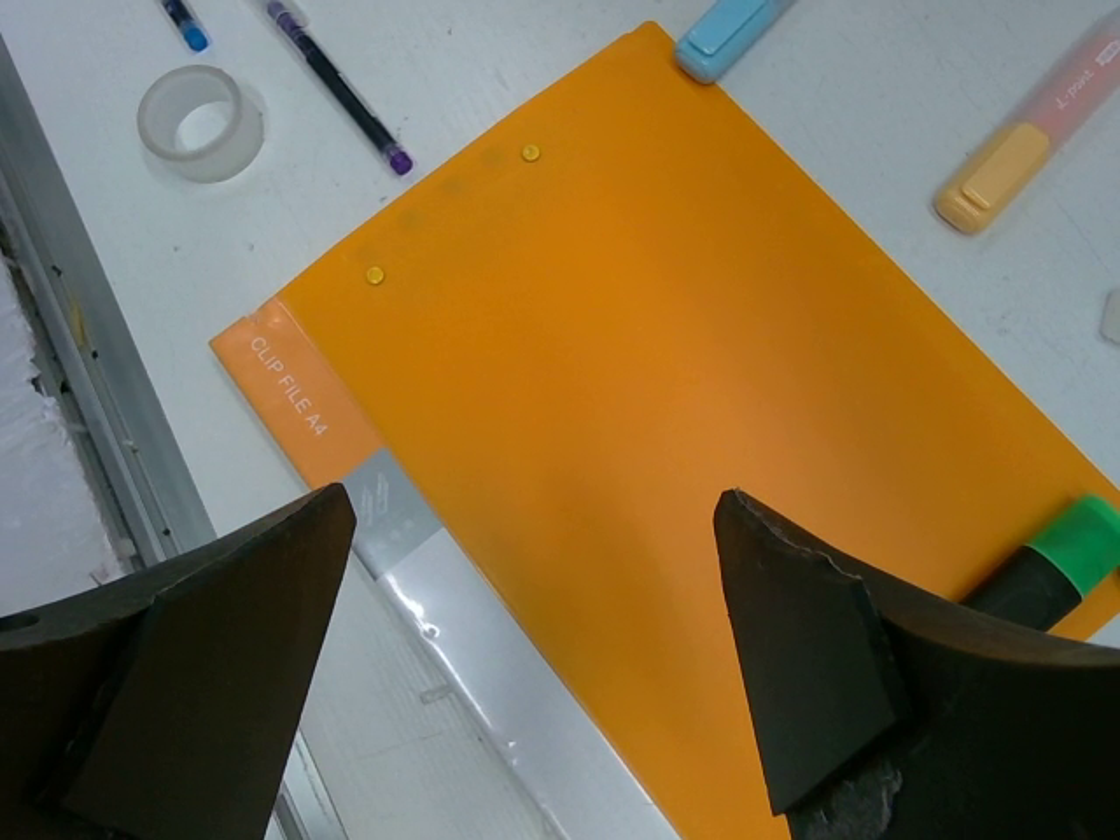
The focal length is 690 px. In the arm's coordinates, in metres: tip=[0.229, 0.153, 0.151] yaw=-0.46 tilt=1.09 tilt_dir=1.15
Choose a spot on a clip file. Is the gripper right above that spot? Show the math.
Clip file: at (700, 350)
Going straight down, the gripper lands at: (569, 534)
Error right in the image: about 0.054 m
Error up in the image: about 0.075 m
Image right, in the arm's axes = (cos(yaw), sin(yaw)) = (cos(-0.46), sin(-0.46)) = (0.896, -0.444)
Image up, in the arm's axes = (-sin(yaw), cos(yaw)) = (0.444, 0.896)
Move = error right * image right + error up * image up = 0.054 * (0.896, -0.444) + 0.075 * (0.444, 0.896) = (0.082, 0.043) m
New position = tip + move = (0.229, 0.153) + (0.082, 0.043) = (0.311, 0.196) m
Distance to move = sqrt(0.082^2 + 0.043^2) = 0.093 m
Lined up (within 0.02 m)? 0.093 >= 0.02, so no
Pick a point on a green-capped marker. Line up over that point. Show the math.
Green-capped marker: at (1068, 552)
Going straight down, the gripper lands at: (569, 534)
Error right in the image: about 0.183 m
Error up in the image: about -0.007 m
Image right, in the arm's axes = (cos(yaw), sin(yaw)) = (cos(-0.46), sin(-0.46)) = (0.896, -0.444)
Image up, in the arm's axes = (-sin(yaw), cos(yaw)) = (0.444, 0.896)
Move = error right * image right + error up * image up = 0.183 * (0.896, -0.444) + (-0.007) * (0.444, 0.896) = (0.161, -0.088) m
New position = tip + move = (0.229, 0.153) + (0.161, -0.088) = (0.390, 0.065) m
Distance to move = sqrt(0.161^2 + (-0.088)^2) = 0.183 m
Lined up already (within 0.02 m)? 0.183 >= 0.02, so no
